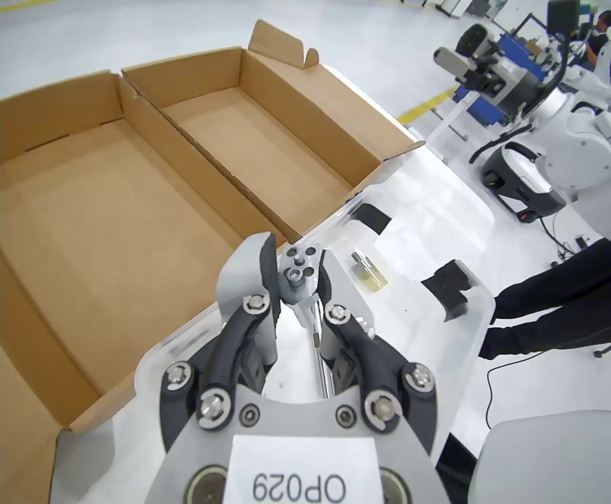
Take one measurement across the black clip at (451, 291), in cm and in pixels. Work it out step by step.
Physical size ≈ 6.3 cm
Edges: (438, 269), (464, 313)
Size in pixels = sqrt((464 - 438)^2 + (313 - 269)^2) = 51 px
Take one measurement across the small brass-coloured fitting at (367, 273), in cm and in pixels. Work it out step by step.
Physical size ≈ 6.2 cm
Edges: (351, 254), (380, 289)
Size in pixels = sqrt((380 - 351)^2 + (289 - 254)^2) = 45 px
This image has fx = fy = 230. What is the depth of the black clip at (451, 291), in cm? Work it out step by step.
Depth = focal length * physical size / size in pixels = 230 * 6.3 / 51 = 28.4 cm
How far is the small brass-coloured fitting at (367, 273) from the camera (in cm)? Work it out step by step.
Depth = focal length * physical size / size in pixels = 230 * 6.2 / 45 = 31.7 cm
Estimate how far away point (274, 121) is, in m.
0.408
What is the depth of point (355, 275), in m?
0.322
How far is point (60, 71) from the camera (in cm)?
101.2
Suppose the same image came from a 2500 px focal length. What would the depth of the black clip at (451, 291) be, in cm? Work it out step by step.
Depth = focal length * physical size / size in pixels = 2500 * 6.3 / 51 = 308.8 cm
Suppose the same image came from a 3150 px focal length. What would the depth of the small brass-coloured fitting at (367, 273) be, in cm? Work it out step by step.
Depth = focal length * physical size / size in pixels = 3150 * 6.2 / 45 = 434.0 cm
